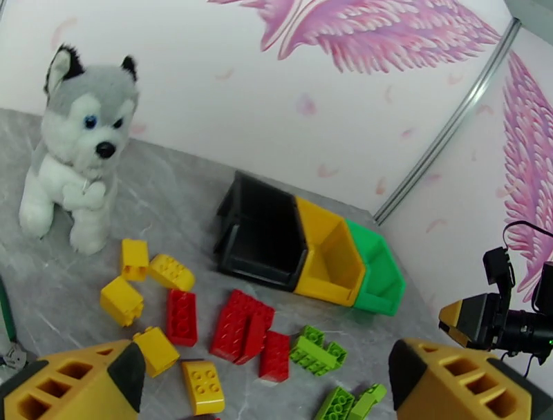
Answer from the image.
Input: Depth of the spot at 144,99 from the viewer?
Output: 19.6 in.
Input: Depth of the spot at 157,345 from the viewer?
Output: 9.9 in.
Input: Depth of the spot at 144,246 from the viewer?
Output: 13.1 in.
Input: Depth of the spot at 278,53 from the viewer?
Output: 20.2 in.
